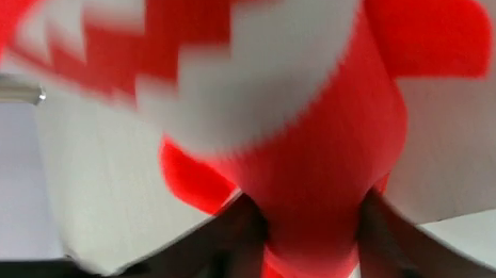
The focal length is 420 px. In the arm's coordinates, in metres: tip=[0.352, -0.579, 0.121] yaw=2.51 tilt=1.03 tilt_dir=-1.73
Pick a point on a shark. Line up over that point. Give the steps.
Shark: at (313, 148)
Where the gripper would land: (354, 184)
Offset right in the picture ≈ 0.024 m (as if seen from straight overhead; perspective puts the point's pixel left of the landing spot)
Offset up in the picture ≈ 0.016 m
Picture right, in the arm's axes = (cos(yaw), sin(yaw)) = (cos(2.51), sin(2.51)) = (-0.807, 0.590)
Picture up, in the arm's axes = (-sin(yaw), cos(yaw)) = (-0.590, -0.807)
Move = offset right * picture right + offset up * picture up = 0.024 * (-0.807, 0.590) + 0.016 * (-0.590, -0.807) = (-0.029, 0.001) m
Target = tip + move = (0.352, -0.579) + (-0.029, 0.001) = (0.323, -0.578) m
Length of the move = sqrt((-0.029)^2 + 0.001^2) = 0.029 m
Lined up before moving (within 0.02 m)? 0.029 >= 0.02, so no
